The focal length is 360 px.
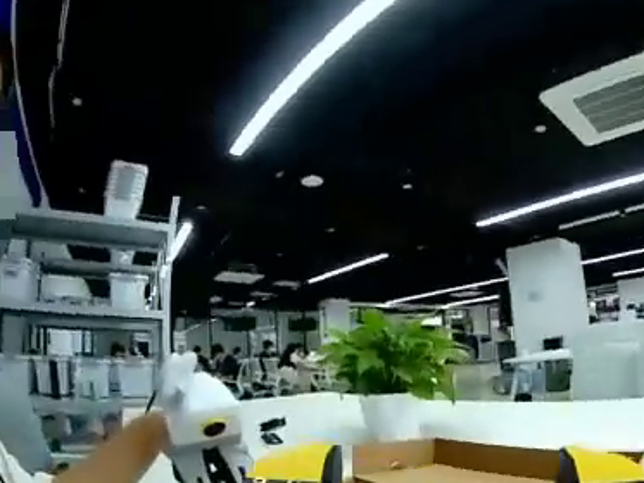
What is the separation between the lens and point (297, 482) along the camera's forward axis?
80mm

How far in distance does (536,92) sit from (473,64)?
1.700 feet

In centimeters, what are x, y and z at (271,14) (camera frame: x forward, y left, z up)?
(176.7, 38.3, 126.6)

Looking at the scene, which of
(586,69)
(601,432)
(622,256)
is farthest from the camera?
(622,256)

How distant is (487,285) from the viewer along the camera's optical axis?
386.8 cm

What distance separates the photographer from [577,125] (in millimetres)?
2049

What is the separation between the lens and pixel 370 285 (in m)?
4.68

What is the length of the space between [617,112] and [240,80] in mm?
2589

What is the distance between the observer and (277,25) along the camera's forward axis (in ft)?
6.04

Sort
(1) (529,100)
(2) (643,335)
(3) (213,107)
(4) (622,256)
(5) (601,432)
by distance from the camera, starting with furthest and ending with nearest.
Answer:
1. (4) (622,256)
2. (3) (213,107)
3. (1) (529,100)
4. (2) (643,335)
5. (5) (601,432)

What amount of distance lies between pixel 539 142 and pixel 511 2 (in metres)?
1.40

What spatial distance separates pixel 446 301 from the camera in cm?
414.8

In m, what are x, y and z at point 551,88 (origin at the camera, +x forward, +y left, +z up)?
(1.854, -1.372, 1.052)

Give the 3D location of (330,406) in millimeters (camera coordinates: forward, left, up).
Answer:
(988, -5, -474)

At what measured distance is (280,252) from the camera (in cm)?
477.9

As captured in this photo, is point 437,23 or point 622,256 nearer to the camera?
point 437,23

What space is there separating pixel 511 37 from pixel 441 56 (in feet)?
1.49

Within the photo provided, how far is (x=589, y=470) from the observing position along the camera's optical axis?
0.06 meters

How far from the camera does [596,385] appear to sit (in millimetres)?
822

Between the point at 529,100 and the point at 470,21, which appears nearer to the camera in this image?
the point at 470,21

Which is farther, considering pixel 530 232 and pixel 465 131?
pixel 530 232

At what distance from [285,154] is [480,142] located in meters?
1.63

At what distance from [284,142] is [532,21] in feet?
6.69
